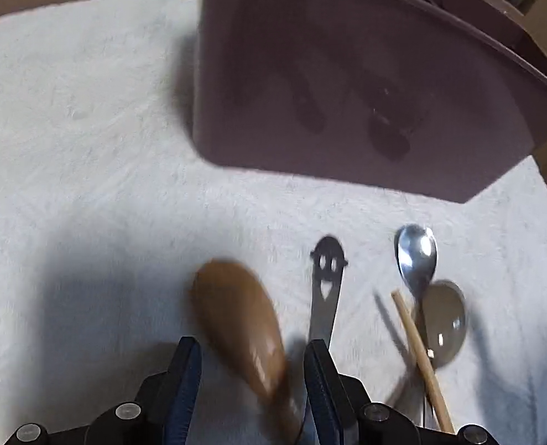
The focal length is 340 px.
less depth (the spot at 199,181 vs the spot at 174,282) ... The spot at 174,282
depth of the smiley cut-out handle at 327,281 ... 14.6 cm
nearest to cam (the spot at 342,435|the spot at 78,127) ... The spot at 342,435
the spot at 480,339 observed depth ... 15.4 cm
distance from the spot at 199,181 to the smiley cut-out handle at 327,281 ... 7.3 cm
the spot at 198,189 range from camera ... 15.1 cm
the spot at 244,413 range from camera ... 11.2 cm
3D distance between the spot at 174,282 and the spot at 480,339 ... 16.0 cm
